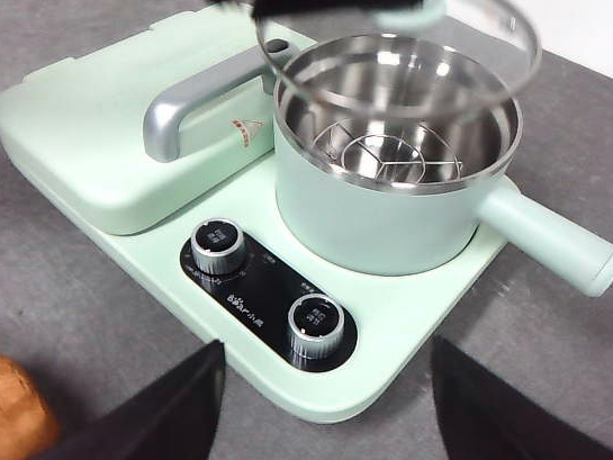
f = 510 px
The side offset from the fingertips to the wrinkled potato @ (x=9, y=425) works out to seventeen centimetres left.
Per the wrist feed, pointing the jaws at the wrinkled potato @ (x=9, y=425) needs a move down.
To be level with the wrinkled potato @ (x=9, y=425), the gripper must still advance eleven centimetres.
